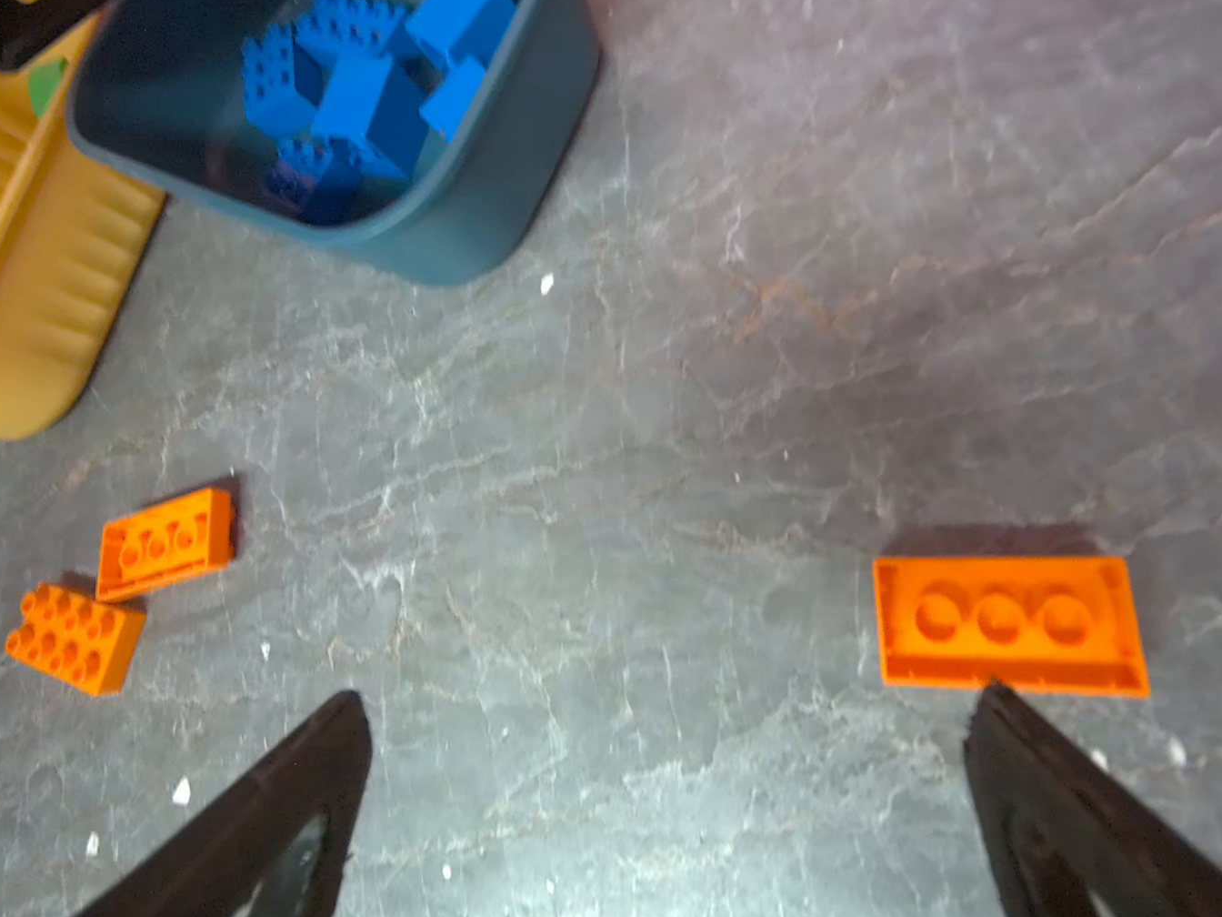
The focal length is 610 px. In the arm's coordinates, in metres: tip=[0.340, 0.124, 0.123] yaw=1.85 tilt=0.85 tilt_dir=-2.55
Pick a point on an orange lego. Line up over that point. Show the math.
Orange lego: at (1031, 624)
Where the gripper would land: (772, 663)
Error right in the picture ≈ 0.073 m
Error up in the picture ≈ 0.011 m
Picture right, in the arm's axes = (cos(yaw), sin(yaw)) = (cos(1.85), sin(1.85)) = (-0.276, 0.961)
Picture up, in the arm's axes = (-sin(yaw), cos(yaw)) = (-0.961, -0.276)
Move = error right × picture right + error up × picture up = 0.073 × (-0.276, 0.961) + 0.011 × (-0.961, -0.276) = (-0.031, 0.067) m
Goal = tip + move = (0.340, 0.124) + (-0.031, 0.067) = (0.309, 0.191) m
Length of the move = √((-0.031)² + 0.067²) = 0.074 m
Lined up before the move (within 0.02 m)? 0.074 ≥ 0.02, so no
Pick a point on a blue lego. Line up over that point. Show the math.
Blue lego: at (371, 124)
Where the gripper would land: (772, 663)
Error right in the picture ≈ -0.156 m
Error up in the picture ≈ 0.204 m
Picture right, in the arm's axes = (cos(yaw), sin(yaw)) = (cos(1.85), sin(1.85)) = (-0.276, 0.961)
Picture up, in the arm's axes = (-sin(yaw), cos(yaw)) = (-0.961, -0.276)
Move = error right × picture right + error up × picture up = -0.156 × (-0.276, 0.961) + 0.204 × (-0.961, -0.276) = (-0.153, -0.206) m
Goal = tip + move = (0.340, 0.124) + (-0.153, -0.206) = (0.187, -0.082) m
Length of the move = √((-0.153)² + (-0.206)²) = 0.257 m
Lined up before the move (within 0.02 m)? 0.257 ≥ 0.02, so no
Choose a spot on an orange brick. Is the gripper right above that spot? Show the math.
Orange brick: at (74, 639)
Where the gripper would land: (772, 663)
Error right in the picture ≈ -0.306 m
Error up in the picture ≈ 0.003 m
Picture right, in the arm's axes = (cos(yaw), sin(yaw)) = (cos(1.85), sin(1.85)) = (-0.276, 0.961)
Picture up, in the arm's axes = (-sin(yaw), cos(yaw)) = (-0.961, -0.276)
Move = error right × picture right + error up × picture up = -0.306 × (-0.276, 0.961) + 0.003 × (-0.961, -0.276) = (0.082, -0.295) m
Goal = tip + move = (0.340, 0.124) + (0.082, -0.295) = (0.422, -0.171) m
Length of the move = √(0.082² + (-0.295)²) = 0.306 m
Lined up (within 0.02 m)? 0.306 ≥ 0.02, so no
